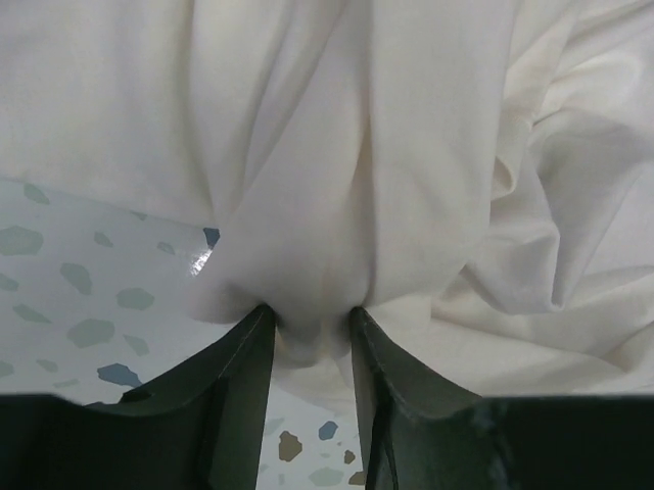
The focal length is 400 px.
(1) Please report the distance between the lens and pixel (409, 313).
Solution: 6.9 in
(2) Please report the distance between the lens and the shirt located at (409, 153).
Solution: 5.5 in
(3) Please report the distance between the lens and pixel (603, 42).
Solution: 6.6 in
(4) Please report the distance between the lens and pixel (623, 79).
Solution: 7.0 in
